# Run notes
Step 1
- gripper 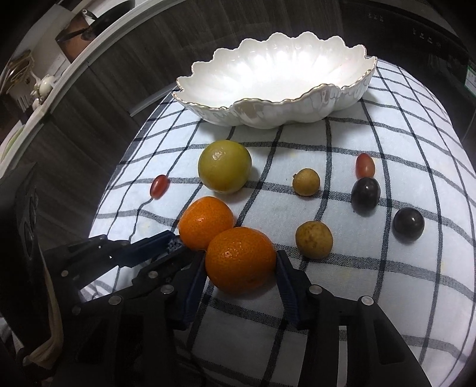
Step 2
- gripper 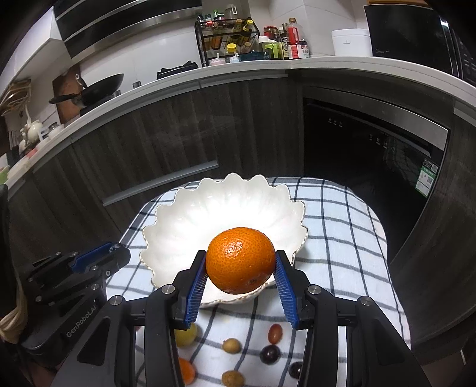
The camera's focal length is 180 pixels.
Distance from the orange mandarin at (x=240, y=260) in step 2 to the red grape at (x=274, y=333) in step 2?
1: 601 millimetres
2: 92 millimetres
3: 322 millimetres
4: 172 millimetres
4

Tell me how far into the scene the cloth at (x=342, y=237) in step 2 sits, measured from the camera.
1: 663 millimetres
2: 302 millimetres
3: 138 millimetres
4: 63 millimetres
2

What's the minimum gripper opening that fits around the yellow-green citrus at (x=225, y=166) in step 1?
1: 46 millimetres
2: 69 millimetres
1

